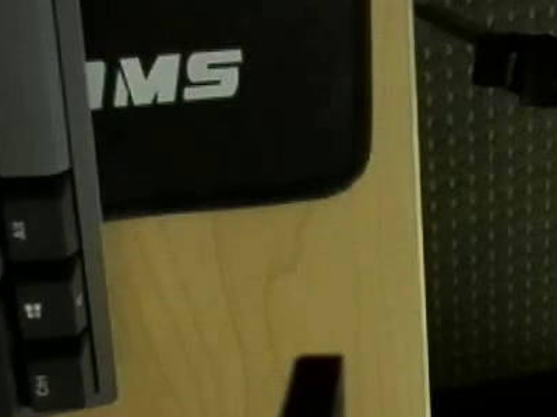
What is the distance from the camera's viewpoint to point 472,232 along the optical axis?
1.238m

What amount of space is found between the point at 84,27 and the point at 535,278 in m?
1.074

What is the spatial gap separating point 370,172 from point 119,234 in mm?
77

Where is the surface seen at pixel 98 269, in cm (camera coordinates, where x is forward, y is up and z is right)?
(29.3, -1.7, -4.8)

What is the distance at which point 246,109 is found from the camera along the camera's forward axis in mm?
301

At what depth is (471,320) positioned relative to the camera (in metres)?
1.291

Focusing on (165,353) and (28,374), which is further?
(165,353)

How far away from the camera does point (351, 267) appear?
33.1cm

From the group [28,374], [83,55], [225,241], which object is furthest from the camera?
[225,241]

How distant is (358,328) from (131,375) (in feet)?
0.242

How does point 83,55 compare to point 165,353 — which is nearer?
point 83,55

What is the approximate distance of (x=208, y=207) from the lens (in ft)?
1.020

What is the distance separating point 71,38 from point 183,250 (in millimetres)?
77

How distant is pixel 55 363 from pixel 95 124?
6.6 cm

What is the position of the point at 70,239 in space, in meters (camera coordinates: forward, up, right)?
(0.280, -0.009, -0.053)

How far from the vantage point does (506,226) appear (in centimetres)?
124.2

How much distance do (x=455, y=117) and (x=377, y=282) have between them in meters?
0.864

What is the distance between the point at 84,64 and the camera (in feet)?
0.888

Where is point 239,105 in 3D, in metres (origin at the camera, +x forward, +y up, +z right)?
(0.300, 0.029, -0.010)

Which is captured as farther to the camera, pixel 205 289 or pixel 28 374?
pixel 205 289

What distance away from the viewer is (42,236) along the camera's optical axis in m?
0.276

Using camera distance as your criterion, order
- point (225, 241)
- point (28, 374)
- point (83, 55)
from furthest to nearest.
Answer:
point (225, 241) > point (28, 374) > point (83, 55)

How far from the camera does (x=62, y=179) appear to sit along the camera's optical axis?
275mm
